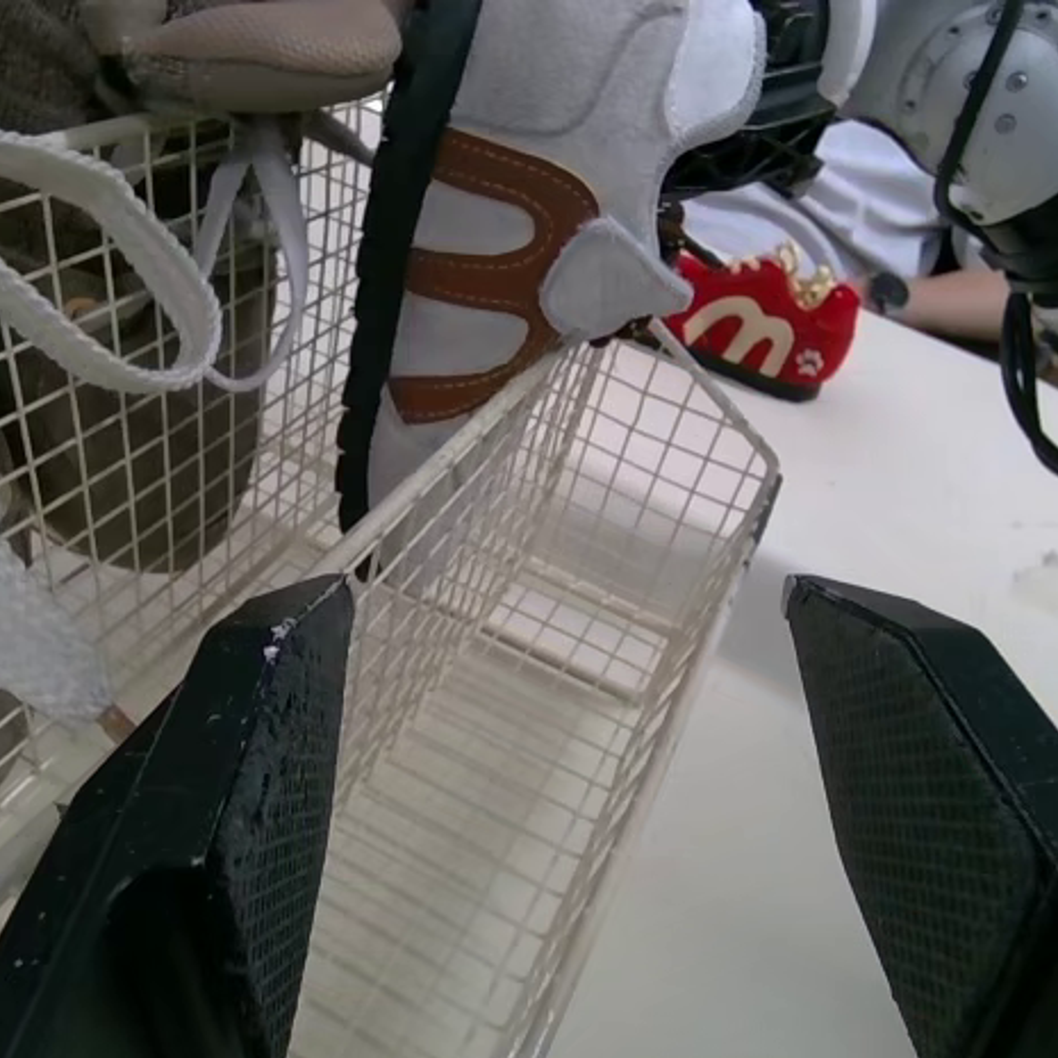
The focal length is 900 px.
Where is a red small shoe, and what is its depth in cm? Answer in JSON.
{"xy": [770, 328], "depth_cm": 53.8}
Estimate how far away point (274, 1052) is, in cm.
6.8
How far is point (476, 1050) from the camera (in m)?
0.229
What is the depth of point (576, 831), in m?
0.286
